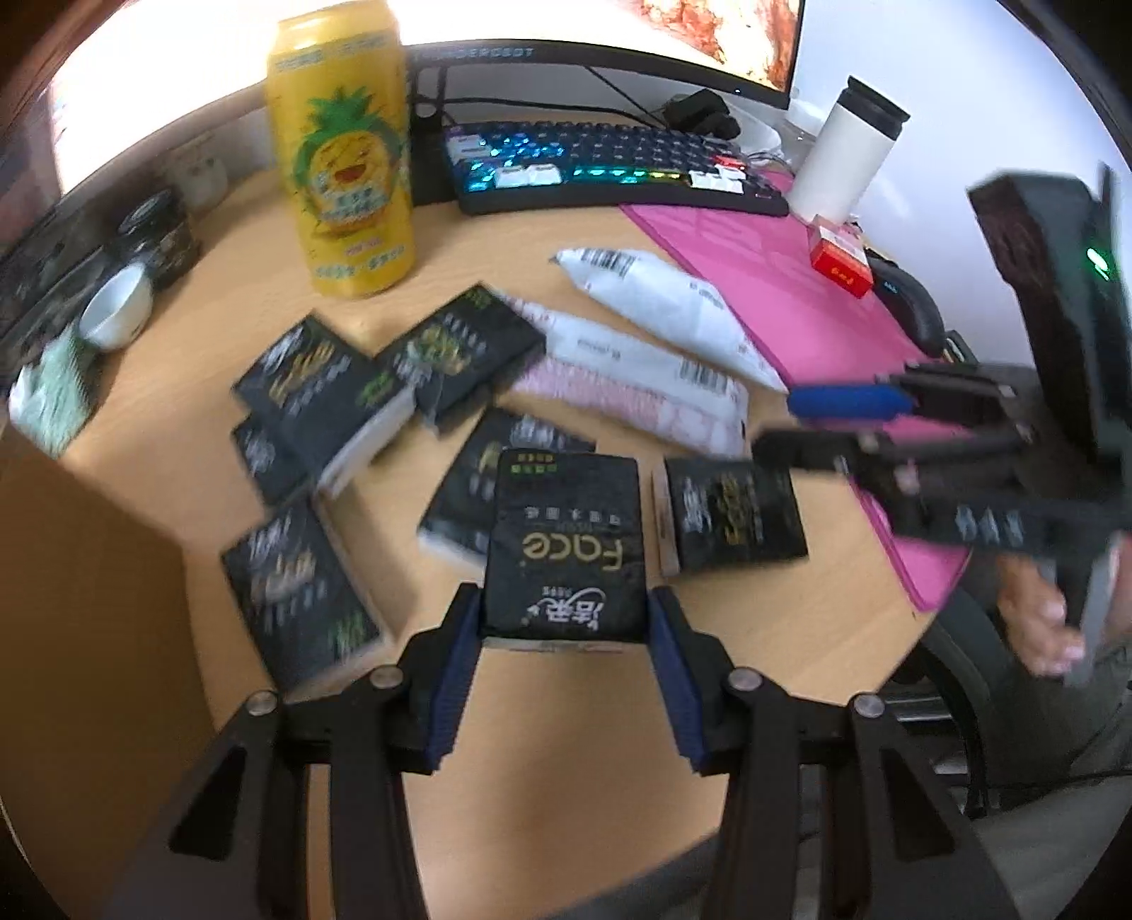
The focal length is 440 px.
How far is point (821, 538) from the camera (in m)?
0.186
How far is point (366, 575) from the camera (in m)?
0.150
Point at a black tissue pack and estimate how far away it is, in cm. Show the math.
Pixel: (567, 545)
Opposite edges: (489, 545), (646, 552)
Apparent span = sqrt((646 - 489)^2 + (552 - 545)^2) = 157 px
True span ≈ 4.4 cm
Distance = focal length * true span / apparent span = 440 * 4.4 / 157 = 12.3 cm
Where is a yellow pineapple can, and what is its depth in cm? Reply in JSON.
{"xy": [347, 156], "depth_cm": 12.6}
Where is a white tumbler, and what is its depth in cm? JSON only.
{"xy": [842, 156], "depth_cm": 24.7}
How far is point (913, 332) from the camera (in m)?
0.275
